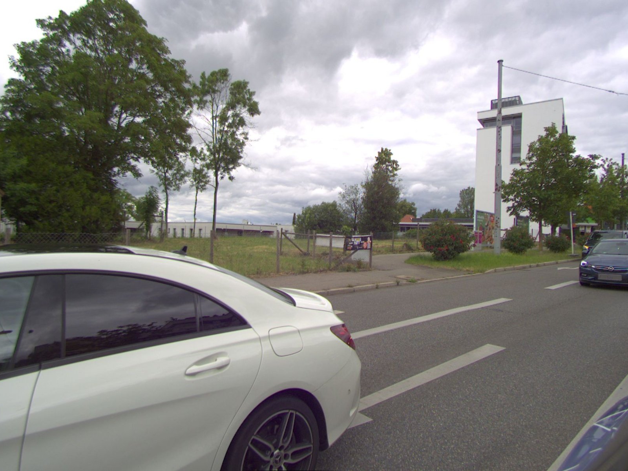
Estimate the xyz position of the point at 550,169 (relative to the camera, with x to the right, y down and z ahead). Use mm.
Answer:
(17163, -4615, 29230)

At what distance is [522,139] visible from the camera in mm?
73433

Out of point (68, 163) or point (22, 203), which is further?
point (68, 163)

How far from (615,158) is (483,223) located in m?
26.4

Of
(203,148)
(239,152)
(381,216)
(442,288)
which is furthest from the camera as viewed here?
(381,216)

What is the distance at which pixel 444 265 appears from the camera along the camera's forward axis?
16937 millimetres

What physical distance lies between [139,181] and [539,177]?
25.4 m

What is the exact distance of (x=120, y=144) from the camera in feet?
78.6

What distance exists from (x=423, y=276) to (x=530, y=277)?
3.96m

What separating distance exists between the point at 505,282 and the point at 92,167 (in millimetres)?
24402

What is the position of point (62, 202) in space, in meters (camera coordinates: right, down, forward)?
(-13.74, -1.74, 20.60)

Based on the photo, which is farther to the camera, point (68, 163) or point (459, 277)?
point (68, 163)

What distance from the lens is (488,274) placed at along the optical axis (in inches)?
578

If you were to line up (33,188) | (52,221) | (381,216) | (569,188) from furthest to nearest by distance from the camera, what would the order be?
(381,216), (569,188), (52,221), (33,188)

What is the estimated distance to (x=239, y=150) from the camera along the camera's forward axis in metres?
32.0

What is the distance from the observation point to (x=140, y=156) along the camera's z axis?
28238 mm

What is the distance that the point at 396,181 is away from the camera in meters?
66.4

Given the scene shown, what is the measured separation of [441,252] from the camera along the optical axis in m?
18.0

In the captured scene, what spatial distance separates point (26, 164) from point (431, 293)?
69.1 feet

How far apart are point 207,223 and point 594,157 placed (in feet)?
158

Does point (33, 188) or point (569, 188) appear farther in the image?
point (569, 188)

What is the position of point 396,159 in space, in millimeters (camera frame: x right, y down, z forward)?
(13661, -12121, 65393)

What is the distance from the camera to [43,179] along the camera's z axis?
20.1 metres
